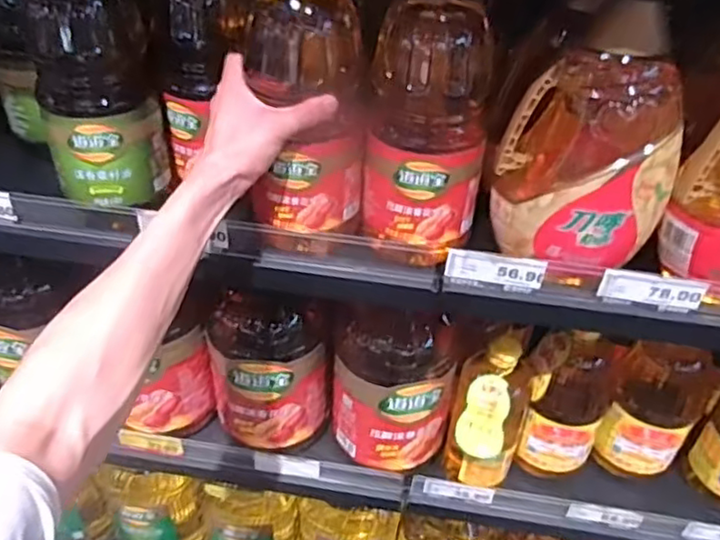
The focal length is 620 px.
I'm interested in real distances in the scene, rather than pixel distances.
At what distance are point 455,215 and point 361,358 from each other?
0.234 metres

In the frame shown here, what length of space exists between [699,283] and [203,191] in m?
0.441

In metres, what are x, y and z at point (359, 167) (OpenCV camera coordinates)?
(0.000, -0.098, 0.594)

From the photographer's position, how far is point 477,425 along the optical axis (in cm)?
73.0

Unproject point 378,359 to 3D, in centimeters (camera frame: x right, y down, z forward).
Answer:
(2.2, 10.3, 71.8)

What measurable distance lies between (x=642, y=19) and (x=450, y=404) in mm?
495

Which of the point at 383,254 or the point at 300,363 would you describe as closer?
the point at 383,254

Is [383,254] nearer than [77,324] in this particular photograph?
No

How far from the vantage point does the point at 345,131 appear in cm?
56.7

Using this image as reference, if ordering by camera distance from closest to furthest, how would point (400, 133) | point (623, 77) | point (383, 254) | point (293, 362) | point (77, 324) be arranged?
point (77, 324)
point (623, 77)
point (400, 133)
point (383, 254)
point (293, 362)

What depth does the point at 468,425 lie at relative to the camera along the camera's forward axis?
73.4cm

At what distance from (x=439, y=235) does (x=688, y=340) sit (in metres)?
0.390

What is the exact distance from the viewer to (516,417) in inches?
28.34

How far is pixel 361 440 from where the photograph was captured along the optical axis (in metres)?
0.788

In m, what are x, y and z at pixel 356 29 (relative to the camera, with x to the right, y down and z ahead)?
(-0.003, -0.205, 0.530)

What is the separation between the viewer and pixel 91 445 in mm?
404

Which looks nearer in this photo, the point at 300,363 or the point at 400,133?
the point at 400,133

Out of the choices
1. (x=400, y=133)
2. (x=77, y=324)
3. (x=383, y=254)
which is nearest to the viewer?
(x=77, y=324)

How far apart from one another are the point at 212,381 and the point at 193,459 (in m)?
0.111

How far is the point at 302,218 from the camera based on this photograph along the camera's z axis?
0.591 m

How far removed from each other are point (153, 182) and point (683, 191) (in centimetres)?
49.7

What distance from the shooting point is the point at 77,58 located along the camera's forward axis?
0.546 m

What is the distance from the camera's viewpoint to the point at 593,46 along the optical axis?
0.499m
